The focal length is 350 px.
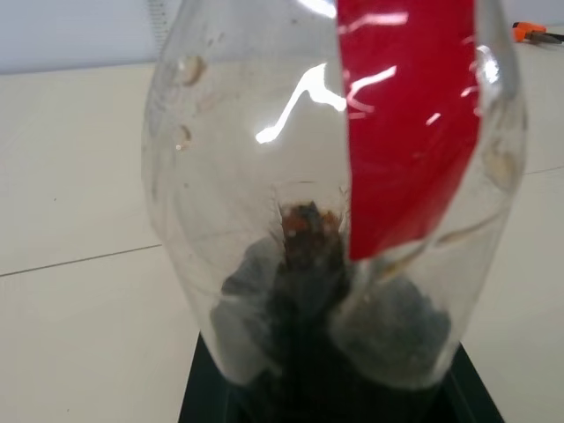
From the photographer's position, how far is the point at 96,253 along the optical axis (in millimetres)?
191

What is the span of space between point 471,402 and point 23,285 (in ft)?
0.654

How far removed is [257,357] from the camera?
0.078m

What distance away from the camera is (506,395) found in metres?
0.129

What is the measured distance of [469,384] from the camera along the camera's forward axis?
6.5 cm

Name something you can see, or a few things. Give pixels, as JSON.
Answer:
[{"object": "red label strip", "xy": [407, 123]}]

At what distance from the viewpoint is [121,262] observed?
0.186m

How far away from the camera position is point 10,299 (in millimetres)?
166

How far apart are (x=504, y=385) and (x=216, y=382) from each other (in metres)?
0.125

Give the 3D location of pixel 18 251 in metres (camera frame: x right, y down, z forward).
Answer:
(-0.149, 0.022, 0.193)

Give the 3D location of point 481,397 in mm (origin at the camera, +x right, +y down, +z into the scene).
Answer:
(37, 34, 64)

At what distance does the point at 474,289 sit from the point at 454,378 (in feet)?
0.406

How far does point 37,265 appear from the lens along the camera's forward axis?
184mm

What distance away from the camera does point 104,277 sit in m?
0.178

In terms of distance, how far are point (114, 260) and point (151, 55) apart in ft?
1.304
